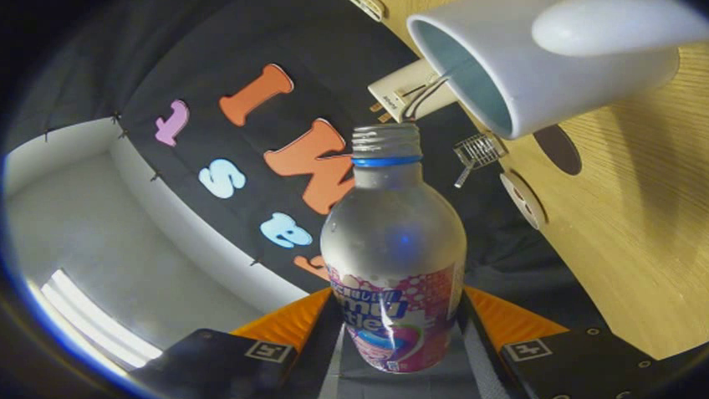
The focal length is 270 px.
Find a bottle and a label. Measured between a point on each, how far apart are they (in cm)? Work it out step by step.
Bottle: at (394, 236), depth ≈ 9.9 cm
Label: at (397, 309), depth ≈ 10.5 cm
Difference across the image ≈ 3.7 cm
Depth difference = 10.5 − 9.9 = 0.6 cm
Distance = √(difference across the image² + depth difference²) = √(3.7² + 0.6²) = 3.7 cm
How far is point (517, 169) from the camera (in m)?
0.549
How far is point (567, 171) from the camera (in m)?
0.304
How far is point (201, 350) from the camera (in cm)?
6.4
